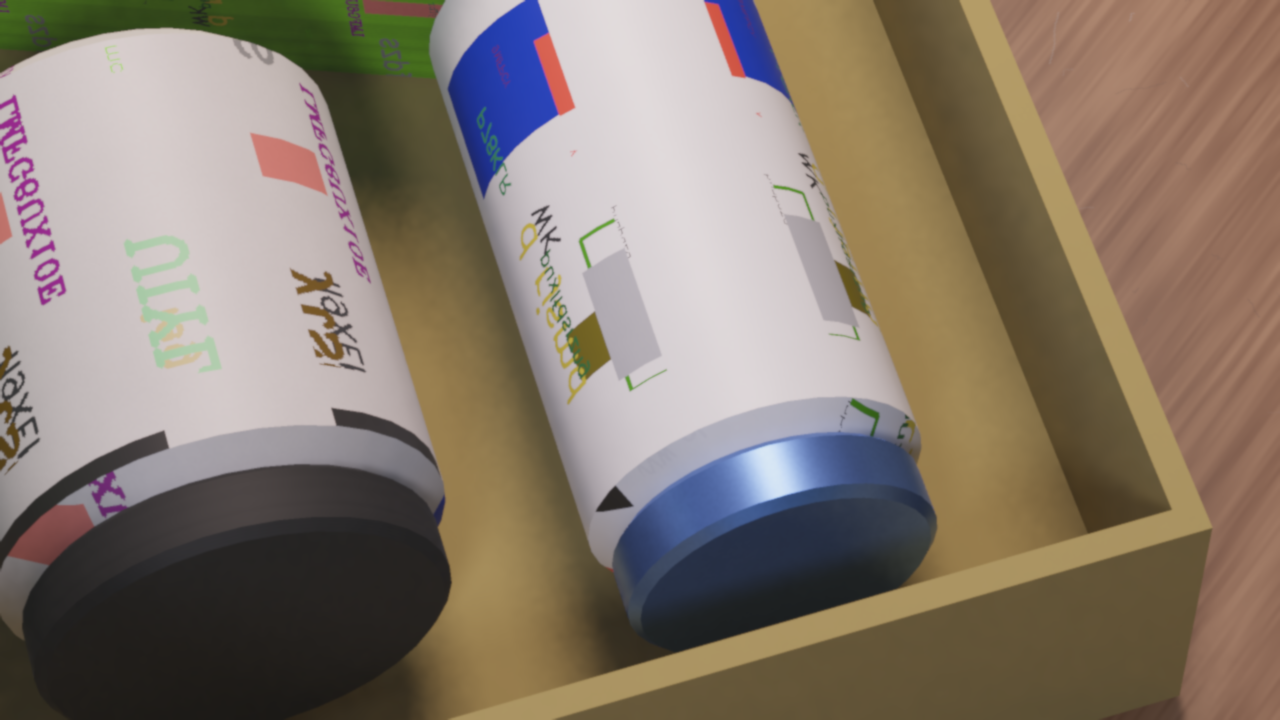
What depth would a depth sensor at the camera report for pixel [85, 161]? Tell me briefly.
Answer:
About 731 millimetres.
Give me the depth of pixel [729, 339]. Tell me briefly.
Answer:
It's roughly 728 millimetres from the lens.
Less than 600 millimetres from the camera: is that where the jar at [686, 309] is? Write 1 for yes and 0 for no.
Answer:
0
